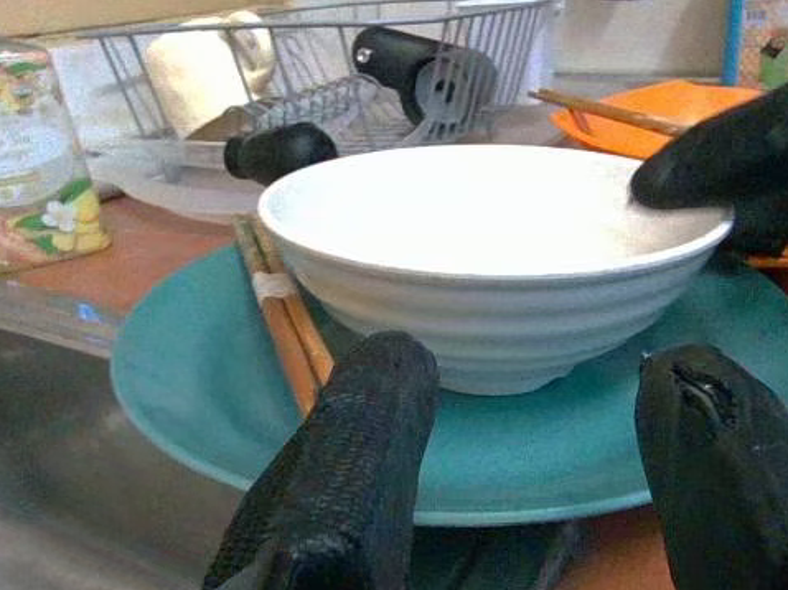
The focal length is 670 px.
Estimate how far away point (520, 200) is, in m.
0.299
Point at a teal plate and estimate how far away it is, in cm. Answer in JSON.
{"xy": [546, 454], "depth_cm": 20.0}
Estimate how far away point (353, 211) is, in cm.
28.0
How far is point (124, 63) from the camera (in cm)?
55.0
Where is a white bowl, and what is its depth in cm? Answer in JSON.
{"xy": [429, 231], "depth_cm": 29.2}
